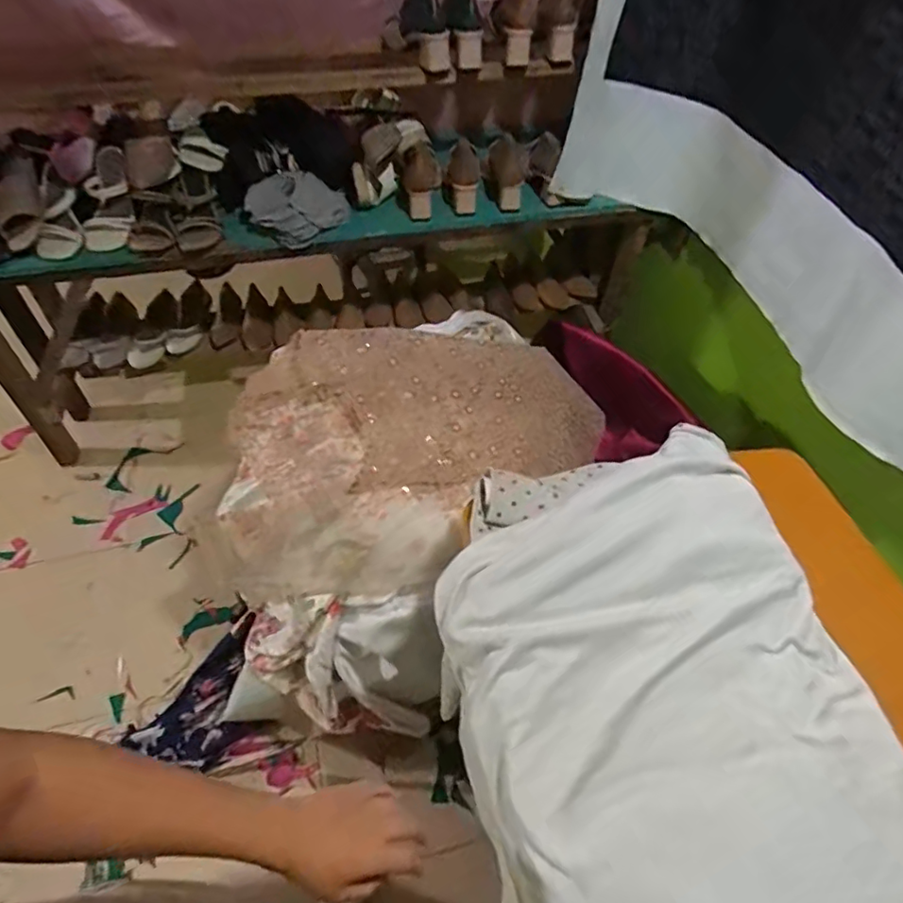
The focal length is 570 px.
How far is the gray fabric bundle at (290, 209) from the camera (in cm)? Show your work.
Edge pixels: (251, 225), (321, 180)
Physical size across the view ≈ 17.4 cm
Size in pixels = sqrt((321 - 251)^2 + (225 - 180)^2) = 83 px
Distance from the camera = focal length * physical size / size in pixels = 570 * 17.4 / 83 = 119.5 cm
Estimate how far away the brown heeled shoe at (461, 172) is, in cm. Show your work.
Edge pixels: (463, 138), (463, 215)
Physical size across the view ≈ 17.2 cm
Size in pixels = 215 - 138 = 77 px
Distance from the camera = focal length * physical size / size in pixels = 570 * 17.2 / 77 = 127.3 cm
